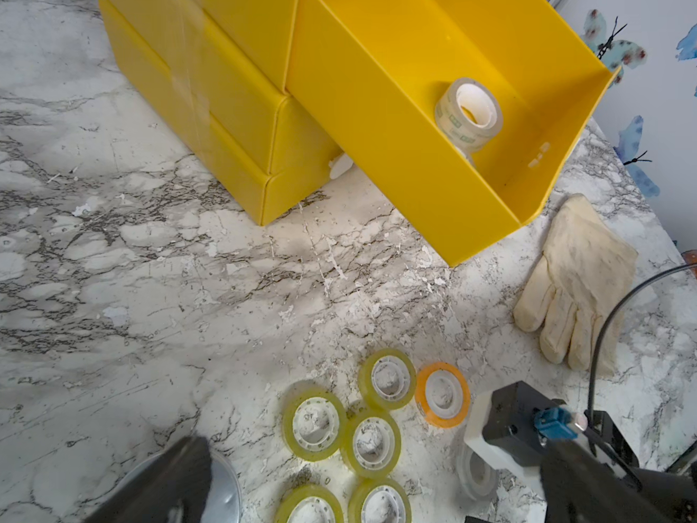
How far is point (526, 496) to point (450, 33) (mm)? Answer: 382 mm
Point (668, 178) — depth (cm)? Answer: 59.1 cm
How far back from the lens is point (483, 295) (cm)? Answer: 38.5 cm
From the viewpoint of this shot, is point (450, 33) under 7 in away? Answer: nope
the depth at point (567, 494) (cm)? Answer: 8.0 cm
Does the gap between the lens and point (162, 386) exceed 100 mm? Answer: yep
